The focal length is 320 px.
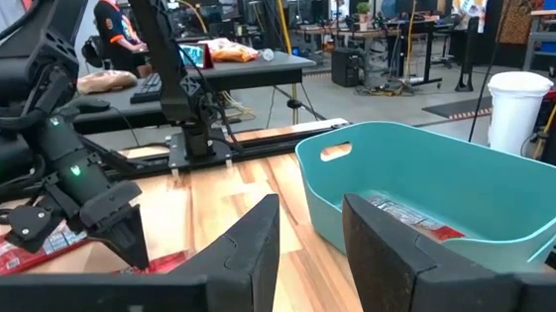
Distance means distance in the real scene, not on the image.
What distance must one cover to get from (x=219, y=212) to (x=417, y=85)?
4.358 m

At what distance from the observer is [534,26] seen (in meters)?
3.461

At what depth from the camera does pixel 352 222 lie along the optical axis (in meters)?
0.093

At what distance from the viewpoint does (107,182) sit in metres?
0.370

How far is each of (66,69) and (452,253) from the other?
1.365ft

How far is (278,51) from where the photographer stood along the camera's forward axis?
1.241 m

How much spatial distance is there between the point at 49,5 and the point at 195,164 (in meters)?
0.359

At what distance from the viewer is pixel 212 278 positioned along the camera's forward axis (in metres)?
0.037

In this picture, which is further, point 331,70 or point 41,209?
point 331,70

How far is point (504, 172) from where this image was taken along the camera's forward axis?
1.168 feet

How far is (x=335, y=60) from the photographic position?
4.724 metres

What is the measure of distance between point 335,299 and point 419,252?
1.024 ft

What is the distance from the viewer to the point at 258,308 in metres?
0.066

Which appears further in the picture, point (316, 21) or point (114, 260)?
point (316, 21)

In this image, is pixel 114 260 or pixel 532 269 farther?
pixel 114 260

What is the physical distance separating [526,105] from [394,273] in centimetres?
256.3

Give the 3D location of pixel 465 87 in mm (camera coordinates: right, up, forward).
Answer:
(2410, 881, 4044)

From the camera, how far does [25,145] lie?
32.5 cm

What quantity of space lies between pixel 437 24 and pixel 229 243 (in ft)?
15.159

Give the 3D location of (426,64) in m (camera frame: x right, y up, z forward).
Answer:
(1.953, 1.199, 4.142)

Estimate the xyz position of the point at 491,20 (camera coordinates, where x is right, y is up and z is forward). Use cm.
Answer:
(267.8, 170.7, 391.5)

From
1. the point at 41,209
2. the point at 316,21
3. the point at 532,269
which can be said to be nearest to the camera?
the point at 532,269

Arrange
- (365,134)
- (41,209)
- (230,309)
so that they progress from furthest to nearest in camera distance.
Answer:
(365,134) → (41,209) → (230,309)
